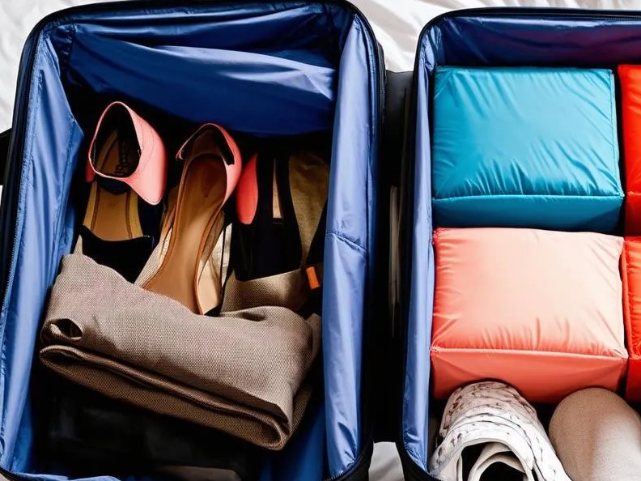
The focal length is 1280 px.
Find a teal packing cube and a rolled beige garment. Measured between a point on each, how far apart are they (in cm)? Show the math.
Teal packing cube: pixel (526, 149), depth: about 140.5 cm
Rolled beige garment: pixel (606, 449), depth: about 130.2 cm
Difference across the image: about 32.0 cm
Depth difference = 140.5 - 130.2 = 10.3 cm
Straight-line distance = sqrt(difference across the image^2 + depth difference^2) = sqrt(32.0^2 + 10.3^2) = 33.6 cm
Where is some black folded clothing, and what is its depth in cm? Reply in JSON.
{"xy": [142, 443], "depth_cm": 129.8}
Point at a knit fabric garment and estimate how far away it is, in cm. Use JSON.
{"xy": [181, 354], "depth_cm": 128.7}
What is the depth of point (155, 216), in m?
1.502
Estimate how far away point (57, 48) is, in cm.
145.1
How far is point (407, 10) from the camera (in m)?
1.644
